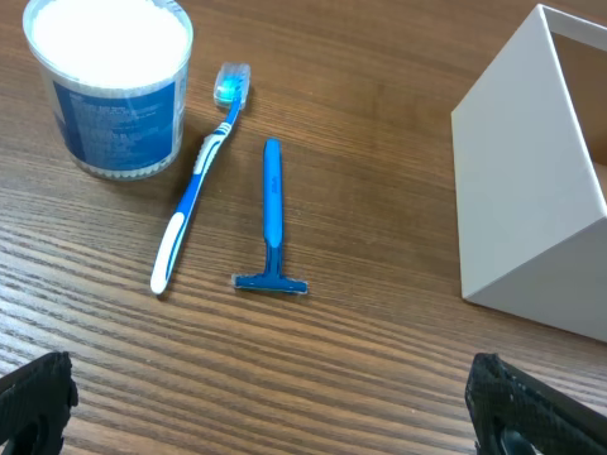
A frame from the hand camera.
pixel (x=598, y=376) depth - 27.1 cm.
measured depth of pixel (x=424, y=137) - 34.6 cm.
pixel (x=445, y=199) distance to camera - 31.6 cm.
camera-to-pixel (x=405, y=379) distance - 23.3 cm.
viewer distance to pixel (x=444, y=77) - 40.2 cm.
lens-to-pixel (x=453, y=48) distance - 43.5 cm.
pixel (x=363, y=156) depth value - 31.6 cm.
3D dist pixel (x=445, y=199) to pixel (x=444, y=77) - 15.2 cm.
